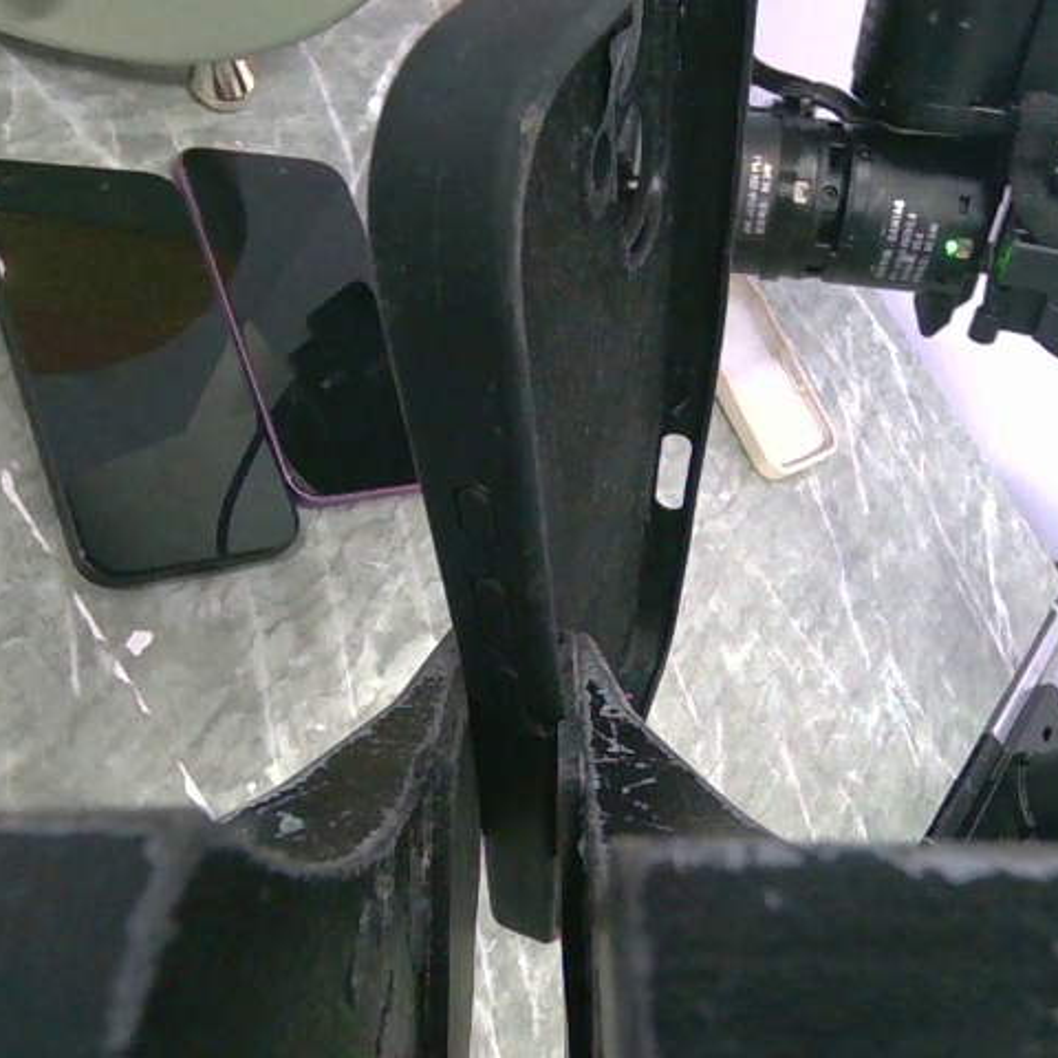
how far between the phone seen at (164, 479) and the beige case seen at (768, 397)
Use millimetres. Just the number.
348
How far does the camera sit from the phone seen at (164, 479) (millimetres)? Just the number.
297
Give me the range from the camera to the beige case seen at (768, 397). Use millimetres. Just the number.
542
Give your best guess for how wide the phone seen at (164, 479) is. Use millimetres. Just the number.
73
